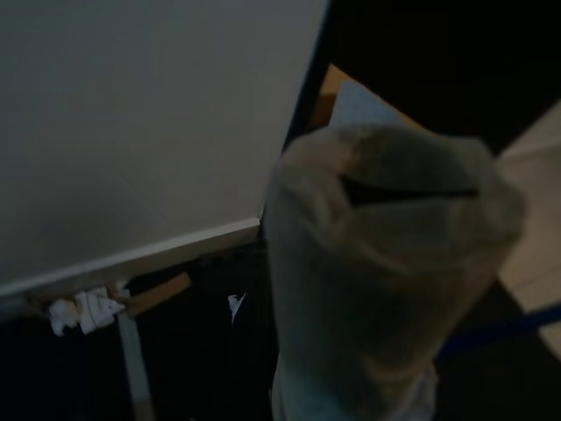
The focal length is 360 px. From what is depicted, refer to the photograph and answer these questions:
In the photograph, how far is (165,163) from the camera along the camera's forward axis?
0.49 meters

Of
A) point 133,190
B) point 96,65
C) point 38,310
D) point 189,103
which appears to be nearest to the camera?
point 96,65

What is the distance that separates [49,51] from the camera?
0.996 ft

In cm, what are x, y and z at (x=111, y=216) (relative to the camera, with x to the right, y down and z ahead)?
(-25.6, 1.2, 54.2)

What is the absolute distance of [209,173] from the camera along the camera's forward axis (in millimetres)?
553

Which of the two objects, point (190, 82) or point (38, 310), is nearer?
point (190, 82)

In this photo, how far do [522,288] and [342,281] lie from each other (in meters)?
1.06

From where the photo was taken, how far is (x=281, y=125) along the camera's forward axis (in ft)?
1.74

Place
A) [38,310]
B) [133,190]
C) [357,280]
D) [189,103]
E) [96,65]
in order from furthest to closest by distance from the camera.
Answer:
1. [38,310]
2. [133,190]
3. [189,103]
4. [96,65]
5. [357,280]

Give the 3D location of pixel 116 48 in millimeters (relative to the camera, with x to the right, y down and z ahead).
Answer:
(-150, -146, 326)

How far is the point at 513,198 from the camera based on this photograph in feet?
0.28

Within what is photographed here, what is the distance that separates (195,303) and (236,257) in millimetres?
124

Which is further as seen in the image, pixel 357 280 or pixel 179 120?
pixel 179 120

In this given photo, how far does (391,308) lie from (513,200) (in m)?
0.04

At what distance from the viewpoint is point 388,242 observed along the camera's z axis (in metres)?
0.08

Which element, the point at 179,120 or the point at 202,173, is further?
the point at 202,173

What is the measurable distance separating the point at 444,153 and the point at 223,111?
0.40 meters

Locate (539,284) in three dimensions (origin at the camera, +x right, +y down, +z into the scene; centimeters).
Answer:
(69.3, 20.3, 94.0)

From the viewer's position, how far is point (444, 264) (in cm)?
8.1

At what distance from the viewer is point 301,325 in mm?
93

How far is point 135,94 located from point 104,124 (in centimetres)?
5.1

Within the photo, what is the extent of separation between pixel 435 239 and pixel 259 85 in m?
0.40

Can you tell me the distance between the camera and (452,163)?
8.2 cm
